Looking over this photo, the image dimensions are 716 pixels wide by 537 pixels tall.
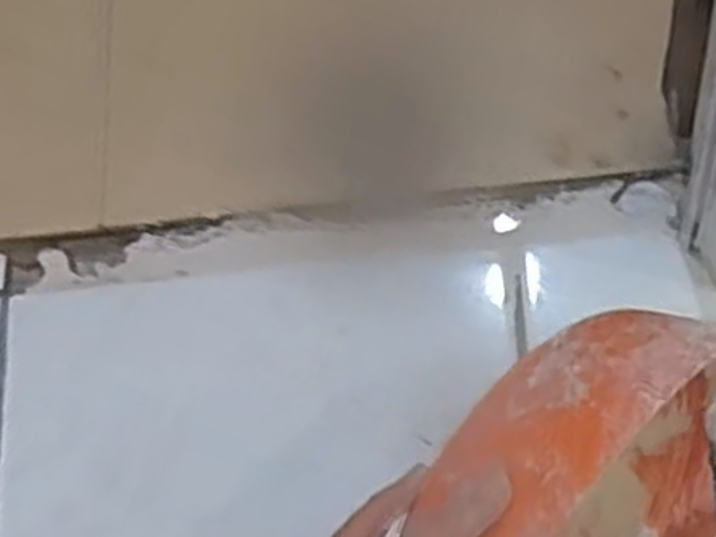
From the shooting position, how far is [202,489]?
0.597 metres

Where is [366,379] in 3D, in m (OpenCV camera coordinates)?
(0.009, 0.066, 0.611)

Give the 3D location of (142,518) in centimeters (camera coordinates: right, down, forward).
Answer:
(-11.2, 13.8, 59.0)

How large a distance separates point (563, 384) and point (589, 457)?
0.037 m

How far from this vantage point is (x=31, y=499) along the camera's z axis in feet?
1.998

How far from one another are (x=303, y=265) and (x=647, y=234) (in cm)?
20.5

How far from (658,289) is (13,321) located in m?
0.376

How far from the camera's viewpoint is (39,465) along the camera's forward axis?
0.617 meters

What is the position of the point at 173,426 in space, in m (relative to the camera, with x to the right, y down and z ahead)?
(-0.099, 0.091, 0.612)

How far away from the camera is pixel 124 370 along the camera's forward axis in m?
0.631

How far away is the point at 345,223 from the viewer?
0.648 m

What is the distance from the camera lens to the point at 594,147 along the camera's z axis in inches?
24.38

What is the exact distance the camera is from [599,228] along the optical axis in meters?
0.603

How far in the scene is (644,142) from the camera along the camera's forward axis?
615 mm

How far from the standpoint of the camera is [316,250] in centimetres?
64.4
